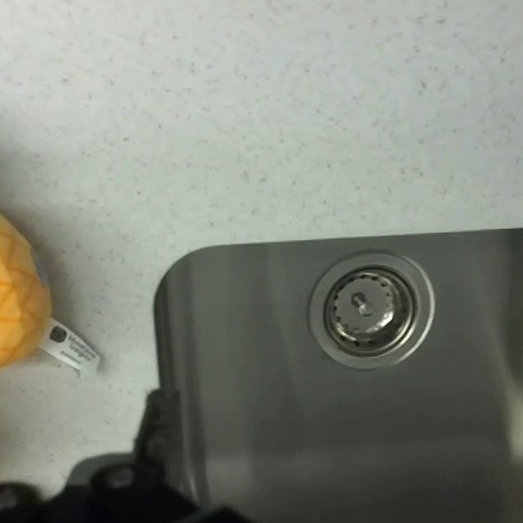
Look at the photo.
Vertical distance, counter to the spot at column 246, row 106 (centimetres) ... 0.0
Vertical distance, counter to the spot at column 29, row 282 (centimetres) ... 6.3
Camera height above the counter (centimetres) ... 40.8
